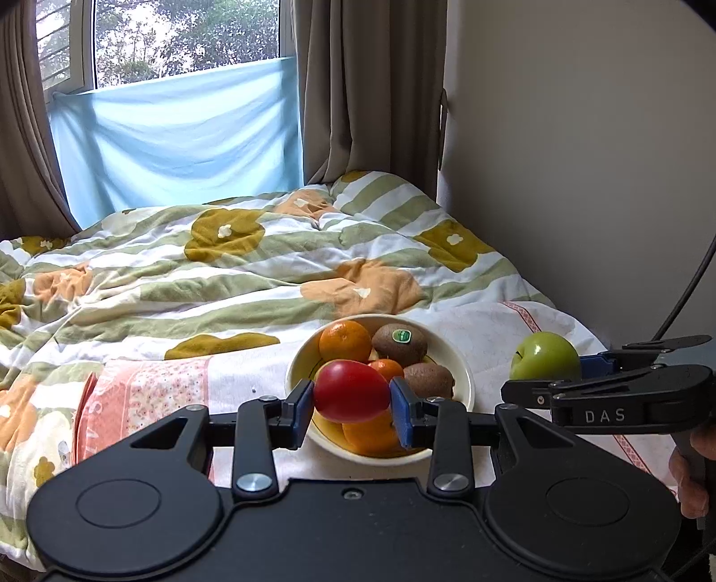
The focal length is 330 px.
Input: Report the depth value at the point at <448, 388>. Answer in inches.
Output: 12.9
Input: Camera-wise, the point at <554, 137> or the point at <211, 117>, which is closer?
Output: point at <554, 137>
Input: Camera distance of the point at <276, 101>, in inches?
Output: 48.0
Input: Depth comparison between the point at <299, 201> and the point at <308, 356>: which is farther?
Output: point at <299, 201>
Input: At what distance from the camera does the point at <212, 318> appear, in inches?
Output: 28.1
